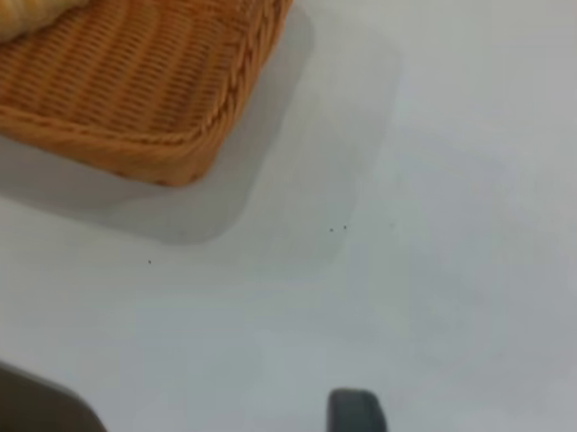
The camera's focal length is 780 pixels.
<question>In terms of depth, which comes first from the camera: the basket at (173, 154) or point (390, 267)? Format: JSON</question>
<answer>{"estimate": "basket at (173, 154)"}</answer>
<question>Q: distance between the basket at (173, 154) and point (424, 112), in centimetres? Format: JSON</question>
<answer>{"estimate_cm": 19.9}</answer>
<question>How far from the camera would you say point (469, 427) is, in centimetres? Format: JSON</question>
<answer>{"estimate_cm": 41.8}</answer>
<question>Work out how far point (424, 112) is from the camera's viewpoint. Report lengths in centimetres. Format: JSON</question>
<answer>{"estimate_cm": 51.1}</answer>
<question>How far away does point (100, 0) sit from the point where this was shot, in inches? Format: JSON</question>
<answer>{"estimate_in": 20.7}</answer>
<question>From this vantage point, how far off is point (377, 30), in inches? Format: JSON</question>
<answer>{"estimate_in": 21.3}</answer>
